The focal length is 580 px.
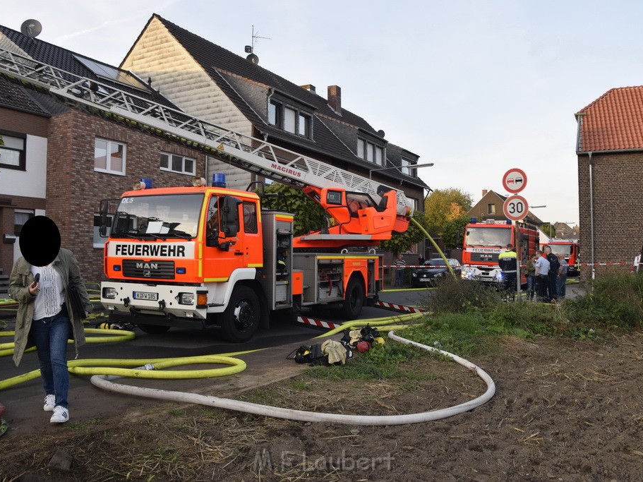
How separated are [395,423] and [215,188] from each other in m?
5.41

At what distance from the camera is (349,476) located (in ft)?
11.6

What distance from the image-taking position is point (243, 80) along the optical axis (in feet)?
86.0

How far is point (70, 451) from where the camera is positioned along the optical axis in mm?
3733

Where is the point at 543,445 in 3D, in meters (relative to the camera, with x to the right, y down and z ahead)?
(1.55, 1.43, 4.06)

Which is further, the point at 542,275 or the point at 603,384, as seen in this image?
the point at 542,275

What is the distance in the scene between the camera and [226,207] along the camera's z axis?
8449mm

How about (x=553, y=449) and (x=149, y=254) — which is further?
(x=149, y=254)

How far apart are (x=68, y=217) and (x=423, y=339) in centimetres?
1454

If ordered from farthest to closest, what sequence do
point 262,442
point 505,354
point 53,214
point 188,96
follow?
1. point 188,96
2. point 53,214
3. point 505,354
4. point 262,442

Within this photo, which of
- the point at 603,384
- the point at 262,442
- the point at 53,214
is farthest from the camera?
the point at 53,214

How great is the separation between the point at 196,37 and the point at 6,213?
14355 mm

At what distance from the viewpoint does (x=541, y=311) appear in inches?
365

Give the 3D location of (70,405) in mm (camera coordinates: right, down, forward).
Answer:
(-2099, 1378, 4893)

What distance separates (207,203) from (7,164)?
12.8m

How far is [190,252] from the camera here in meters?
8.15

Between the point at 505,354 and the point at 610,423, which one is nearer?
the point at 610,423

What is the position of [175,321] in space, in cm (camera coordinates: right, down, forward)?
(-209, 115, 834)

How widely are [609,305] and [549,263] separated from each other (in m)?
6.61

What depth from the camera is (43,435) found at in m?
4.09

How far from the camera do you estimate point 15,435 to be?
4.12 metres

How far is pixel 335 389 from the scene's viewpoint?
5.37 meters

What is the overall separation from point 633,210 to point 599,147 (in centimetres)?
318
